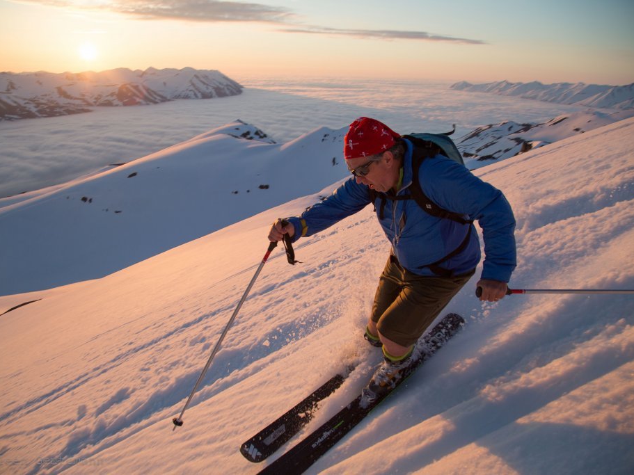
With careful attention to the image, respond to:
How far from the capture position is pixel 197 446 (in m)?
3.33

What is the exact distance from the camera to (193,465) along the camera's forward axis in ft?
10.3

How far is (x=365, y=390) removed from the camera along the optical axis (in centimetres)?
307

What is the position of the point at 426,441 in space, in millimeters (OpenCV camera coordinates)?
(780, 1451, 2366)

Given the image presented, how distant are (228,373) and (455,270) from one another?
3117 mm

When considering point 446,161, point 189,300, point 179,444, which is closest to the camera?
point 446,161

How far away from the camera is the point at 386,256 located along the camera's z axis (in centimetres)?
535

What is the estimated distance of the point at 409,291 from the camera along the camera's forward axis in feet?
9.15

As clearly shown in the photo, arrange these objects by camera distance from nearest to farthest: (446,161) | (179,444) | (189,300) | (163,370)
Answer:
1. (446,161)
2. (179,444)
3. (163,370)
4. (189,300)

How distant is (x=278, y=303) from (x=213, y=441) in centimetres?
232

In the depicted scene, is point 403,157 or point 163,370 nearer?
point 403,157

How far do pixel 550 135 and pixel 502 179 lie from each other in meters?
82.2

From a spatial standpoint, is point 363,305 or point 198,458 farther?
point 363,305

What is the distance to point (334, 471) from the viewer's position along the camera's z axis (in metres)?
2.53

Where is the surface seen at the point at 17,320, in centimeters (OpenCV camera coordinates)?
(-1210, 337, 1295)

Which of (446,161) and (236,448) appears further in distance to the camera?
(236,448)

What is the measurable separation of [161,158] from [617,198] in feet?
218

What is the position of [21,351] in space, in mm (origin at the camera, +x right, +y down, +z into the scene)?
(-7811, 3012, 8462)

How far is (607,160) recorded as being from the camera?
565 cm

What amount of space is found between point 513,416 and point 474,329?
1.03 meters

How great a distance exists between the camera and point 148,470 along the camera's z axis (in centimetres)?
332

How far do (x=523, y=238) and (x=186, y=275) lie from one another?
9.03m

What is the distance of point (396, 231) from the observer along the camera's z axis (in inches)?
110
